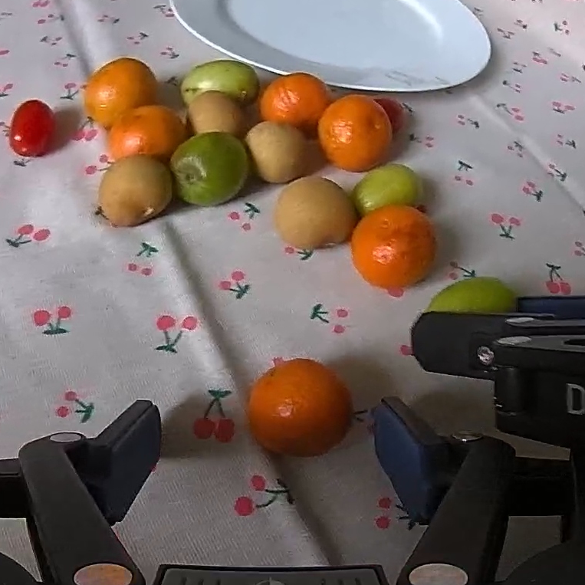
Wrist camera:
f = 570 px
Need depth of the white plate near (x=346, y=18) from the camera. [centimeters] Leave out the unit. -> 34.4
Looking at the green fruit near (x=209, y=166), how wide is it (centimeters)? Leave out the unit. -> 3.0
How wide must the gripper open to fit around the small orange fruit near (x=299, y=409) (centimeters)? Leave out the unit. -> 3.0
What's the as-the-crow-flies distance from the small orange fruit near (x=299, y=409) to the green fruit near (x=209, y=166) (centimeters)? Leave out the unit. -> 10.5
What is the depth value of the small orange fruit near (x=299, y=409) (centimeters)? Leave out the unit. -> 15.3
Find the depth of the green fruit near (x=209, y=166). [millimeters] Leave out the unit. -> 216
